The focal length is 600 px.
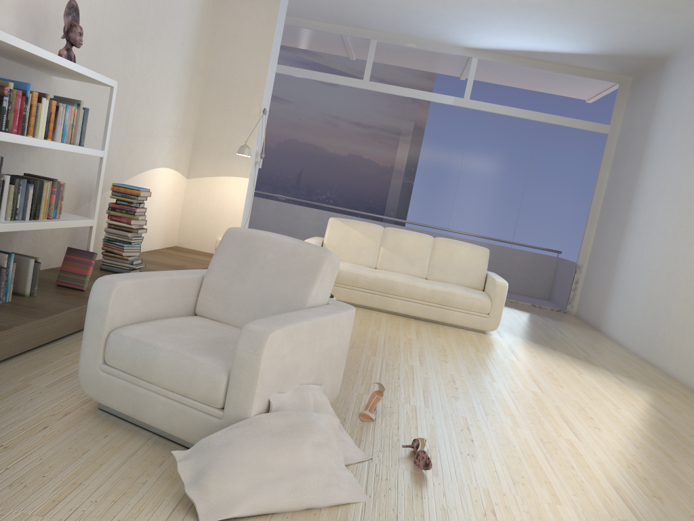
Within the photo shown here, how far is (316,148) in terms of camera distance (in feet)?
47.7

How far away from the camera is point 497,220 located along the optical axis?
30.0 feet

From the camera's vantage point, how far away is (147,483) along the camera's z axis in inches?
83.0

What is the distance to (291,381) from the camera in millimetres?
2493

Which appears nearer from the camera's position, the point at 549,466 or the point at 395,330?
the point at 549,466

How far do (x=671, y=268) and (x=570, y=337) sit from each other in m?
1.34

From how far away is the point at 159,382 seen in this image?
2.43m

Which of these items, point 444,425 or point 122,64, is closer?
point 444,425

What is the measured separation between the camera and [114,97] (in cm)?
397

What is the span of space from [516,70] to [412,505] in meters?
8.30

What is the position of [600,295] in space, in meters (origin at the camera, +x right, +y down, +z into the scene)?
(3.47, 0.48, 8.21)

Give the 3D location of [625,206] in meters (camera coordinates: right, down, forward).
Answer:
(3.69, -0.71, 7.95)

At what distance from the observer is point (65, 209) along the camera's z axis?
4.51 metres

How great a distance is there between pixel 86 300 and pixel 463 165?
657 cm

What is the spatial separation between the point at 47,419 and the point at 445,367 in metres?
2.86

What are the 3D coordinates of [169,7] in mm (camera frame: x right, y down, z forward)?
(-1638, -2325, 5535)

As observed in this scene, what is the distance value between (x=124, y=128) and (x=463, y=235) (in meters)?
5.54

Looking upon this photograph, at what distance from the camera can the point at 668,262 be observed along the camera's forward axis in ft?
21.0

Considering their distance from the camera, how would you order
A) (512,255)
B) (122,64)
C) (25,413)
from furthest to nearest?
1. (512,255)
2. (122,64)
3. (25,413)

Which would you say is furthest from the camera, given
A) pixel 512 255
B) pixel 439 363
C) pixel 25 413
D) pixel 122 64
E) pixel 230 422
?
pixel 512 255

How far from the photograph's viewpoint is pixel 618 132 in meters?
8.84

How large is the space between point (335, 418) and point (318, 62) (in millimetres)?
13271

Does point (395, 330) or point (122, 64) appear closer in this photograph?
point (122, 64)
